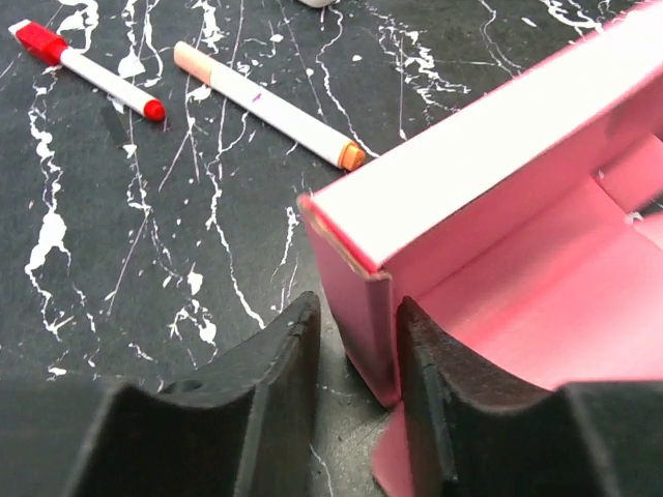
[request] In a swap of the orange-tipped marker at [337, 149] and the red-capped marker at [44, 44], is the red-capped marker at [44, 44]'s trip across the image toward the left or right?
[reply] Right.
[request] For someone standing across from the camera and looking straight back at it, is the orange-tipped marker at [337, 149] to the left or right of the red-capped marker at [44, 44]?
[reply] Left.
[request] Plotting raw top-origin pixel (x, y) centers on a standard y-up chart, which point sits nearer the chart's bottom, the orange-tipped marker at [337, 149] or the red-capped marker at [44, 44]?
[reply] The red-capped marker.
